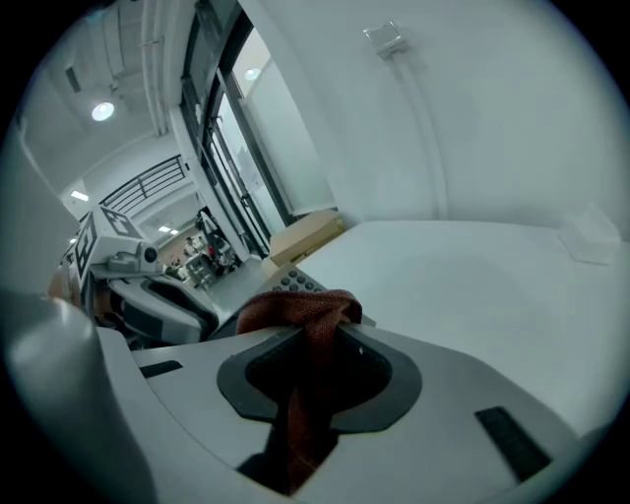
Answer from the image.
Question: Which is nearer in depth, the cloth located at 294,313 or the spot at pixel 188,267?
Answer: Closer: the cloth located at 294,313

